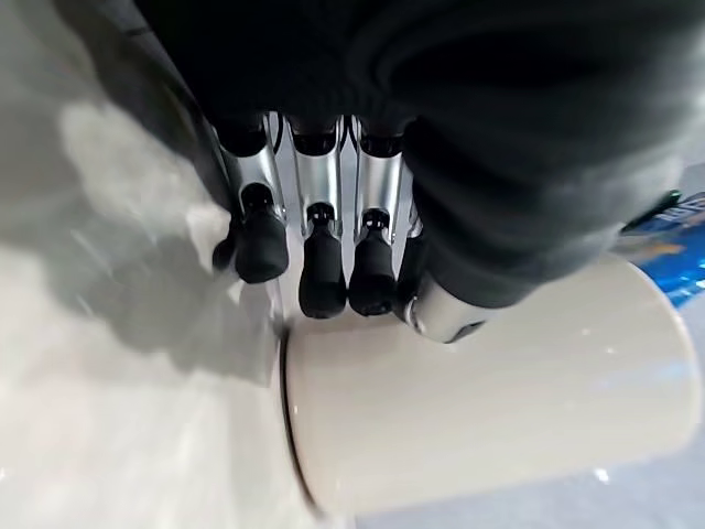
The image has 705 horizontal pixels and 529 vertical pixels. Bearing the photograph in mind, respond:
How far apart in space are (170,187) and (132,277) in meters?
0.030

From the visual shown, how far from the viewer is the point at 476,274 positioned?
0.240 ft

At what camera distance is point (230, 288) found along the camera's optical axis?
0.115 m

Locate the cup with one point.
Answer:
(496,408)

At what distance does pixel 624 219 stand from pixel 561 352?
0.377 ft

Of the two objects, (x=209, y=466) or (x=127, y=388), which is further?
(x=209, y=466)

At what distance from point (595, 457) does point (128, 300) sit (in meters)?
0.182

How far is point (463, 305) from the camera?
0.290ft

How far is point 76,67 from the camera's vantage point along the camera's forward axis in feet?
0.203

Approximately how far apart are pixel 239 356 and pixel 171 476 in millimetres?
45

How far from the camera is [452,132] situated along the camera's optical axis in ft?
0.177

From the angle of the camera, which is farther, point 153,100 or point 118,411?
point 153,100

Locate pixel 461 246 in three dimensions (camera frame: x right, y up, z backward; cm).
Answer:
(2.0, 0.8, -6.9)

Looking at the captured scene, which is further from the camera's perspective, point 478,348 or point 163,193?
point 478,348

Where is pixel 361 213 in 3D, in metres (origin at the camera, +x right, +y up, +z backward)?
(0.000, 0.031, -0.148)

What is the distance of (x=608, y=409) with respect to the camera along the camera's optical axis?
0.149 metres

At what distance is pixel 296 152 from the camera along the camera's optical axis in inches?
4.92

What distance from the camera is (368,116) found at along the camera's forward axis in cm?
7.5
